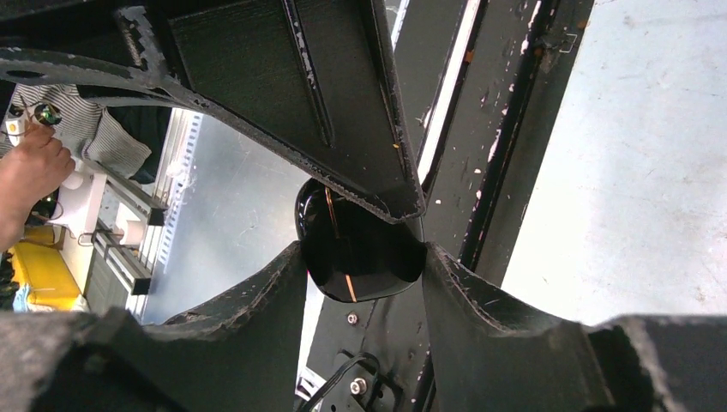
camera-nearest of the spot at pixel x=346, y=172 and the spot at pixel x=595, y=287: spot at pixel x=346, y=172
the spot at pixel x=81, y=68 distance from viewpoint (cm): 8
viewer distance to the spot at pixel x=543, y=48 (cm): 26
